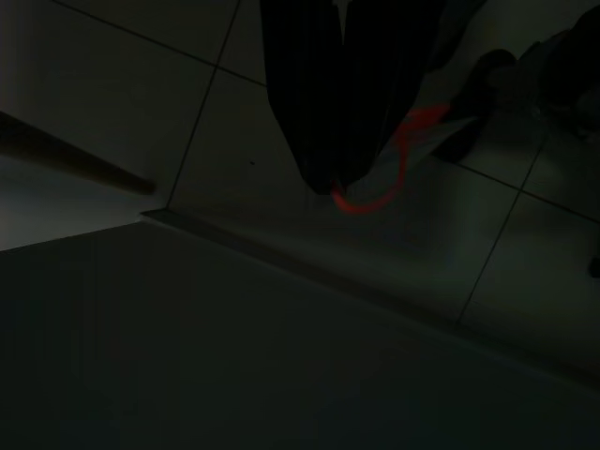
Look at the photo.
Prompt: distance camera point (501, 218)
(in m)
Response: Around 0.679 m

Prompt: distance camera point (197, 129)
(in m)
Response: Around 0.684 m

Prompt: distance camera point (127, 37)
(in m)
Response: Around 0.667 m

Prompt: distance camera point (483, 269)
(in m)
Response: Around 0.695 m

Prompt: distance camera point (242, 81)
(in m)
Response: Around 0.667 m

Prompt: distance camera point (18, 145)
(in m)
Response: Around 0.415 m

